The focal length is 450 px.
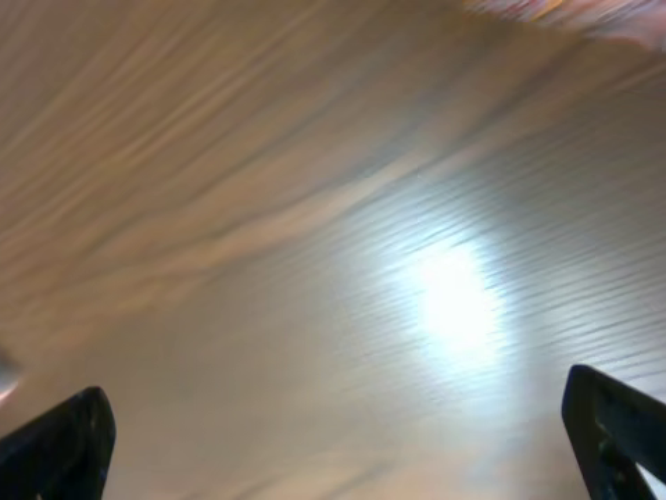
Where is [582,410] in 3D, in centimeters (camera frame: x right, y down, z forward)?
(4.9, 3.1, 8.9)

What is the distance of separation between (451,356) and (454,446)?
79 millimetres

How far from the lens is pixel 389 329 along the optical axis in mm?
261

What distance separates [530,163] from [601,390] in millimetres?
136

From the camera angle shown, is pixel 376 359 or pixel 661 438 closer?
pixel 661 438

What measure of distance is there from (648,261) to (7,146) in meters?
0.345

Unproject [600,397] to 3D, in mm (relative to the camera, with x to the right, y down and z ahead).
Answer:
(49, 27, 83)

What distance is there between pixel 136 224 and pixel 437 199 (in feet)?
0.570

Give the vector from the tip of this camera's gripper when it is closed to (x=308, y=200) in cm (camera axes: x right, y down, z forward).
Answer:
(-1.1, -6.0, 13.5)

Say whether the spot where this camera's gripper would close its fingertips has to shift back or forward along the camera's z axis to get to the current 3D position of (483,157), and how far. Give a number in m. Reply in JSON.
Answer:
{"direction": "forward", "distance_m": 0.105}

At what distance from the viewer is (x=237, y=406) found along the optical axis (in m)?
0.330

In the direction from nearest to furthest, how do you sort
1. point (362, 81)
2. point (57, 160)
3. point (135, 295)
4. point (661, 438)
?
point (661, 438), point (362, 81), point (57, 160), point (135, 295)

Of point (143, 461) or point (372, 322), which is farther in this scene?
point (143, 461)

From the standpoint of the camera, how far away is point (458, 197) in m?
0.212

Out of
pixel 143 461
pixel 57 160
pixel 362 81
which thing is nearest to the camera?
pixel 362 81

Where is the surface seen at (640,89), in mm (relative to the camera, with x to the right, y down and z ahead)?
(118, -62, 174)

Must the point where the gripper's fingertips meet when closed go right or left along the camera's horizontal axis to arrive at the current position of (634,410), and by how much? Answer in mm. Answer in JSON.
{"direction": "right", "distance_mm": 51}

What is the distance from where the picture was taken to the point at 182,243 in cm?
26.4

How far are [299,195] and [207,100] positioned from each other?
0.208 feet

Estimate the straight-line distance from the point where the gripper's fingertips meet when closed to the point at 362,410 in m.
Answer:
0.220

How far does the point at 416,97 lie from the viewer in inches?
7.61

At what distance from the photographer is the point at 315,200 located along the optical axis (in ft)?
0.753

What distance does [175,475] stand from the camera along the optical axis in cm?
40.4

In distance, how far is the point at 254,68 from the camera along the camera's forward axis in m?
0.202

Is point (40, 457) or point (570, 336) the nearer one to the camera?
point (40, 457)

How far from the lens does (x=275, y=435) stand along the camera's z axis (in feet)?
1.107

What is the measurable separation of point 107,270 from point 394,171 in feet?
0.650
